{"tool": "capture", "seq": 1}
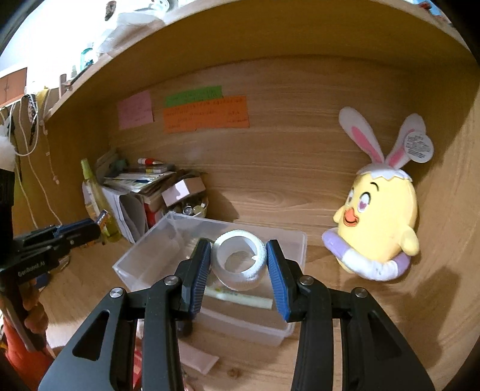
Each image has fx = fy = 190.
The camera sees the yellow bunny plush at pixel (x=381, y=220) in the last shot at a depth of 18.7 centimetres.
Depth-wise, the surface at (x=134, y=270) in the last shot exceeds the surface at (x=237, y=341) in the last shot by 6.4 centimetres.
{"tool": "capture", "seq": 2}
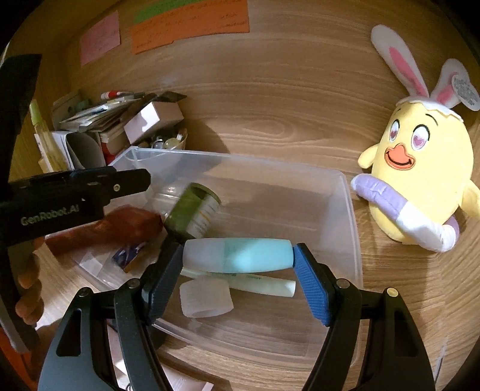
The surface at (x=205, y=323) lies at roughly 13.2 centimetres from the camera.
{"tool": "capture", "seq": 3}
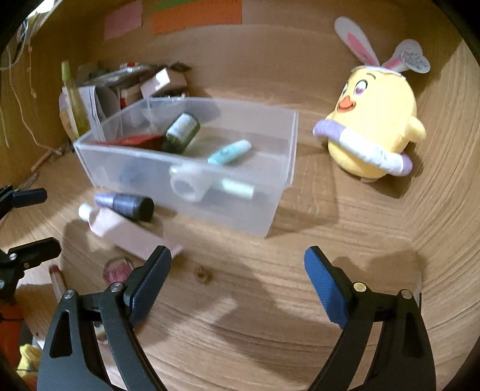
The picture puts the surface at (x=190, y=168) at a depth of 13.3 centimetres.
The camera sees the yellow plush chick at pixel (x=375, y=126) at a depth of 16.2 centimetres.
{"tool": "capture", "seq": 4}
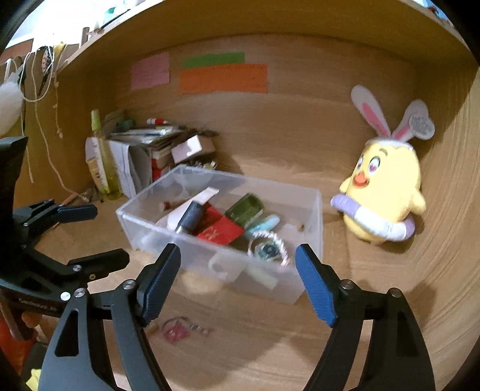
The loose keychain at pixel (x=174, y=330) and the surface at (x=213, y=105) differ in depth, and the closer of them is the loose keychain at pixel (x=174, y=330).
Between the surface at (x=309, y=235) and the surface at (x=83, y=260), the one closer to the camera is the surface at (x=83, y=260).
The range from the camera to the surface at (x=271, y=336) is 15.7 centimetres.
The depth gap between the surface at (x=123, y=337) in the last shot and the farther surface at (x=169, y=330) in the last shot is 11.7 centimetres.
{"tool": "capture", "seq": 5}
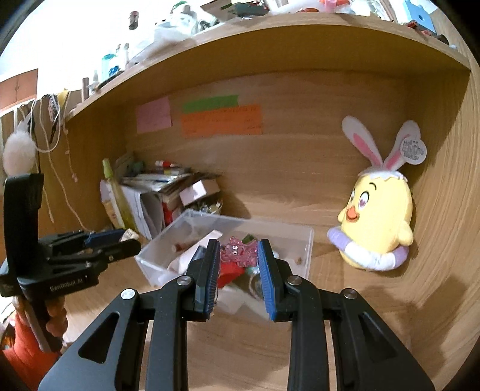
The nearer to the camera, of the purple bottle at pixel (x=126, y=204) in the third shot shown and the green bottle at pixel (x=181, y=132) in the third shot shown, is the purple bottle.
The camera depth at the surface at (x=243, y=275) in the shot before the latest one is 18.8 centimetres.
